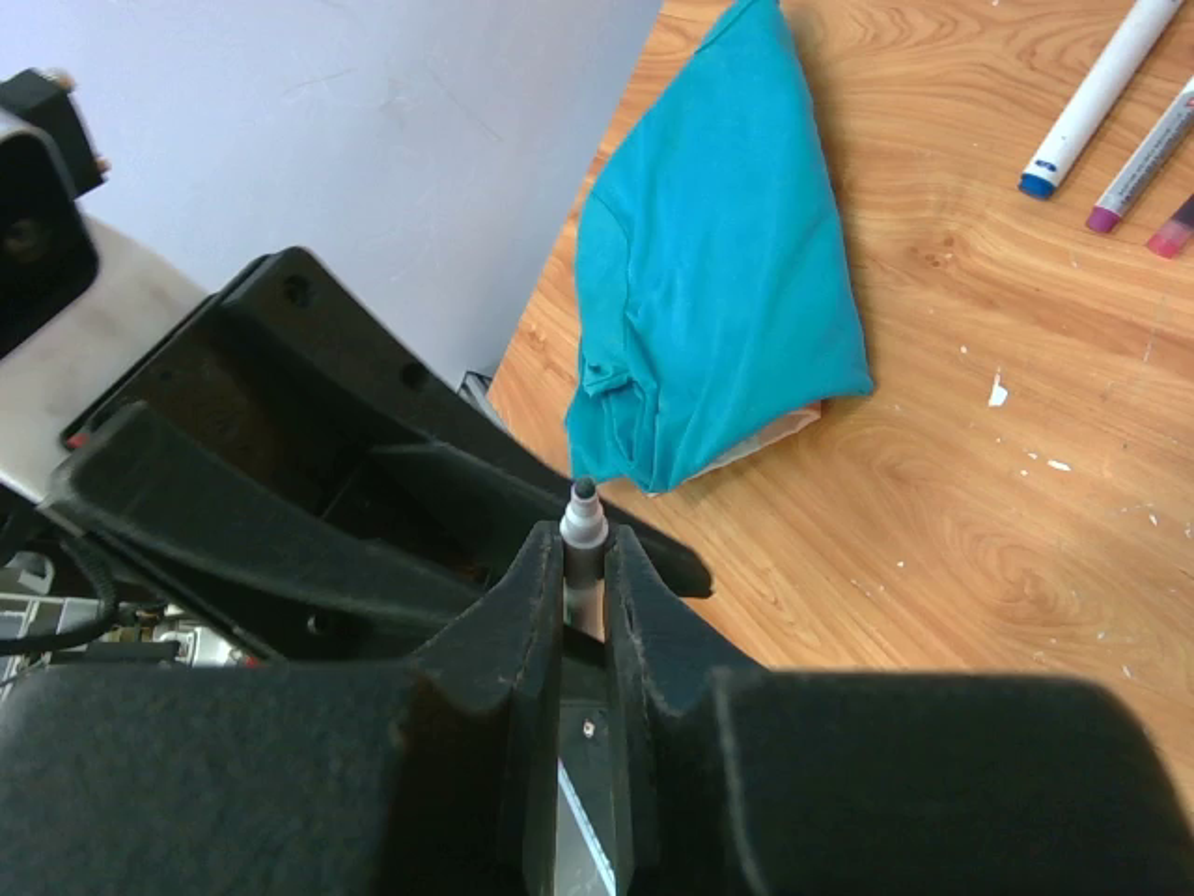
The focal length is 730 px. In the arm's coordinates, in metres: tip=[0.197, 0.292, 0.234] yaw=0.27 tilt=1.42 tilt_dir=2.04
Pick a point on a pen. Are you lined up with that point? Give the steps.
Pen: pixel (583, 518)
Spot straight below the gripper: (1049, 656)
Error right in the image ≈ 0.017 m, after correcting for the viewing angle (in raw pixels, the point is left of the landing spot)
Error up in the image ≈ -0.002 m
Image right, in the arm's axes = (cos(yaw), sin(yaw)) = (cos(0.27), sin(0.27)) = (0.964, 0.267)
Image up, in the arm's axes = (-sin(yaw), cos(yaw)) = (-0.267, 0.964)
Move = error right × image right + error up × image up = 0.017 × (0.964, 0.267) + (-0.002) × (-0.267, 0.964) = (0.017, 0.003) m
Goal = tip + move = (0.197, 0.292) + (0.017, 0.003) = (0.214, 0.295) m
Length of the move = √(0.017² + 0.003²) = 0.017 m
Lined up (within 0.02 m)? 0.017 < 0.02, so yes
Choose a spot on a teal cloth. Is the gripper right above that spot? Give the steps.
Teal cloth: pixel (719, 280)
Spot straight below the gripper: (1049, 656)
Error right in the image ≈ -0.119 m
Error up in the image ≈ 0.240 m
Image right, in the arm's axes = (cos(yaw), sin(yaw)) = (cos(0.27), sin(0.27)) = (0.964, 0.267)
Image up, in the arm's axes = (-sin(yaw), cos(yaw)) = (-0.267, 0.964)
Move = error right × image right + error up × image up = -0.119 × (0.964, 0.267) + 0.240 × (-0.267, 0.964) = (-0.179, 0.200) m
Goal = tip + move = (0.197, 0.292) + (-0.179, 0.200) = (0.018, 0.492) m
Length of the move = √((-0.179)² + 0.200²) = 0.268 m
Lined up (within 0.02 m)? 0.268 ≥ 0.02, so no
